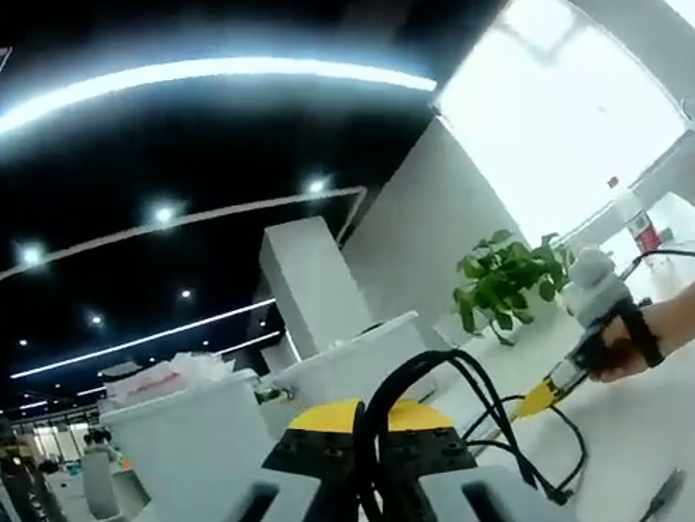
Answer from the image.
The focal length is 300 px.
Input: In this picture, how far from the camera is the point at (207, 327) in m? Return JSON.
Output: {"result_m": 5.14}
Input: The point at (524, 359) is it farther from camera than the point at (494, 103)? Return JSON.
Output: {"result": false}
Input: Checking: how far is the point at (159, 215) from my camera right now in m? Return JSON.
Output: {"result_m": 2.43}
